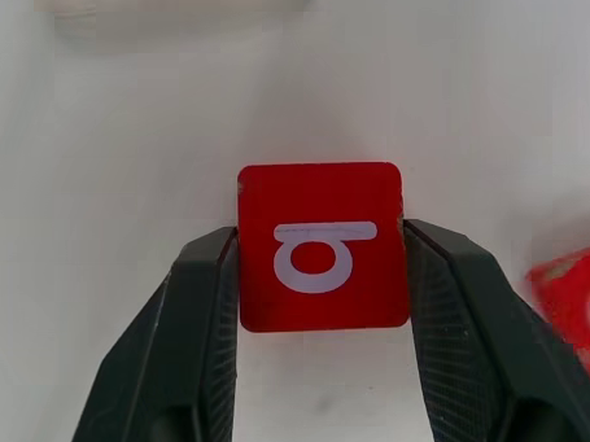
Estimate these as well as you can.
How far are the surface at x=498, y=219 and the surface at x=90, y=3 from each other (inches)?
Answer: 3.9
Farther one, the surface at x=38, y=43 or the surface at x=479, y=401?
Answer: surface at x=38, y=43
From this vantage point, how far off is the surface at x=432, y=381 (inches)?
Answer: 3.2
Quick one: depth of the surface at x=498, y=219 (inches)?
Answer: 4.5
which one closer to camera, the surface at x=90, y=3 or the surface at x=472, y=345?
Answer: surface at x=472, y=345
